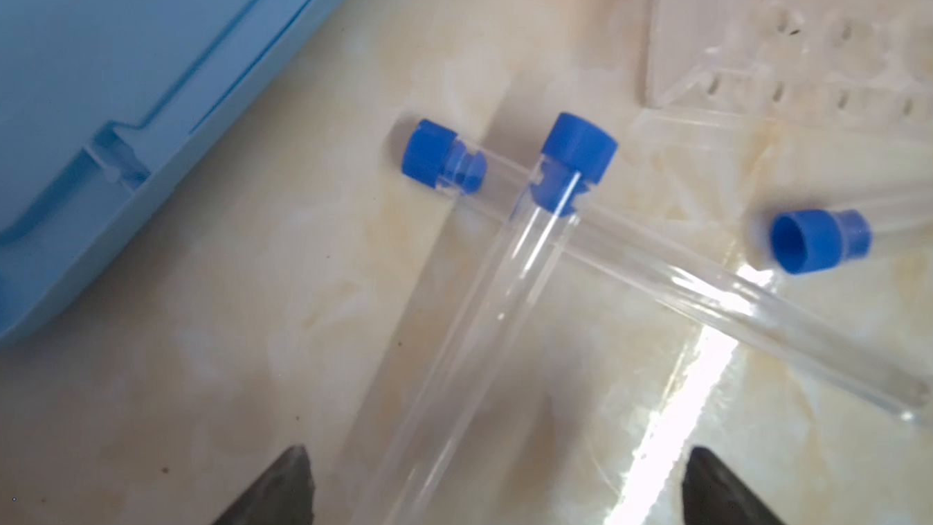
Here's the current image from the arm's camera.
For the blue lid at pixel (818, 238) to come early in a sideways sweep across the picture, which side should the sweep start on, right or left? Right
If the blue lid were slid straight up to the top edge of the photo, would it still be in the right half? Yes
